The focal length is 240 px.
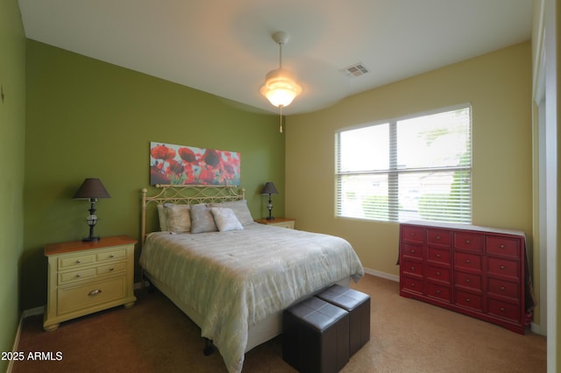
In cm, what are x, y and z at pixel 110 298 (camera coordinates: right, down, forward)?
(-178, 116, 247)

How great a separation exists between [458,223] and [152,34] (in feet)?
12.9

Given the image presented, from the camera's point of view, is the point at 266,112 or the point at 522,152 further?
the point at 266,112

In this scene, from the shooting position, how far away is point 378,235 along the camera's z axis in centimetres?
357

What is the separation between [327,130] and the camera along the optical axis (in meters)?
4.23

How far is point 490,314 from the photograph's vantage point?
231 centimetres

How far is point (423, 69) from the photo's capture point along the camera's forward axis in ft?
9.94

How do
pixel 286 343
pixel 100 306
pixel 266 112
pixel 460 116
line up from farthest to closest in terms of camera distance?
pixel 266 112
pixel 460 116
pixel 100 306
pixel 286 343

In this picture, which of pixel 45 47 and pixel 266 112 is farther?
pixel 266 112

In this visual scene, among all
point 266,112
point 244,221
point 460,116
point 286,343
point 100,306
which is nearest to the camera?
point 286,343

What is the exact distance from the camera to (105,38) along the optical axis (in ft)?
7.95

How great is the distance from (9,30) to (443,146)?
13.8 feet

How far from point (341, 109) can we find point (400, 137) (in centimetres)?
112

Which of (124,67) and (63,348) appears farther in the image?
(124,67)

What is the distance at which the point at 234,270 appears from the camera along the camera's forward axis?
1.71 metres

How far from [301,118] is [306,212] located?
1.85m

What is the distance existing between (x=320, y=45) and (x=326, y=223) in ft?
9.22

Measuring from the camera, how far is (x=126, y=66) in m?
2.99

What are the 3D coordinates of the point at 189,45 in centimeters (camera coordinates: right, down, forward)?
(-97, -150, 252)

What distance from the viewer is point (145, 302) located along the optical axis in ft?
8.85

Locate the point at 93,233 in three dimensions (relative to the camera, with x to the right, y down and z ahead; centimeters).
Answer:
(-210, 53, 266)

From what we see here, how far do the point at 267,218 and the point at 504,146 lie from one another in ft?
11.2

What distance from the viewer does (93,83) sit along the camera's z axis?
2.79m
